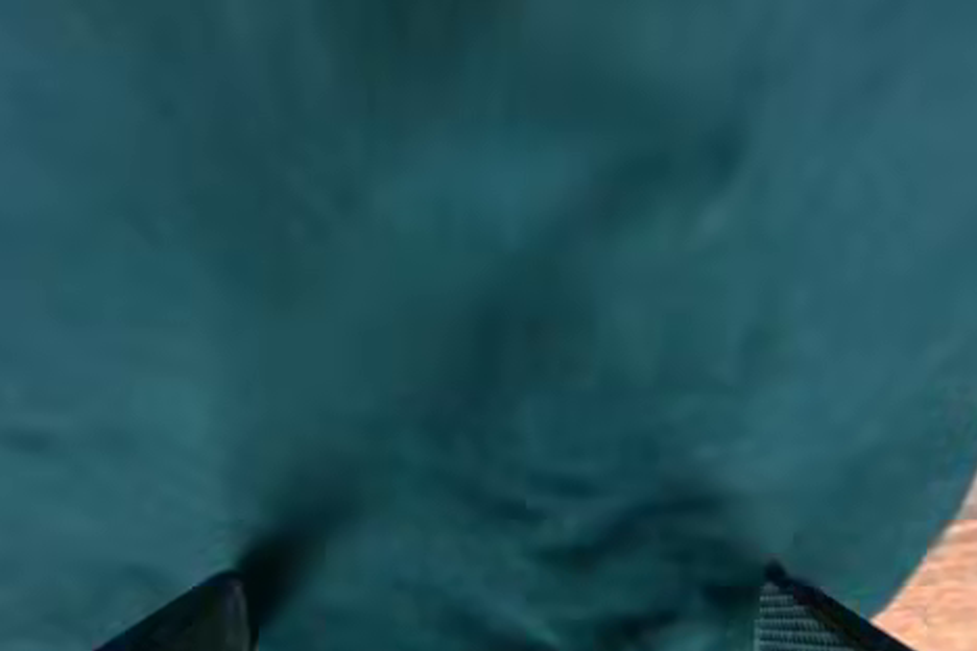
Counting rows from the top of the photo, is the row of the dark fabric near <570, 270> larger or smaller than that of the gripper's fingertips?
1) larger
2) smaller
2)

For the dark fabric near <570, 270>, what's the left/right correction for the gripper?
right 0.6cm

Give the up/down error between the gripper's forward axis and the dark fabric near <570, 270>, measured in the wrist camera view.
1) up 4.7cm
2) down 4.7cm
1)

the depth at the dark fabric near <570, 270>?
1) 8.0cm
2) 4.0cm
1)

